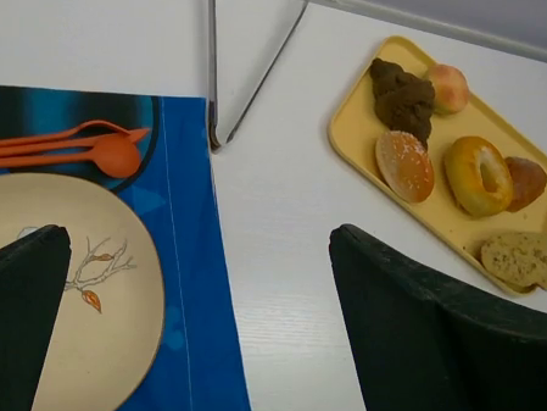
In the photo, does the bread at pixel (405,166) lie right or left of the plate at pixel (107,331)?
right
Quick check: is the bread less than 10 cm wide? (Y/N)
Y
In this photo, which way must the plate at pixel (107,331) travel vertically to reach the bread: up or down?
up
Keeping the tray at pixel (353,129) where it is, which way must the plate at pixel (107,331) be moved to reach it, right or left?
right
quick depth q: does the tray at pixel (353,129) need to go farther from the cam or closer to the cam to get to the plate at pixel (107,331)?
closer
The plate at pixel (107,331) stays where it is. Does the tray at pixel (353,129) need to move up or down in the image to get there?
down
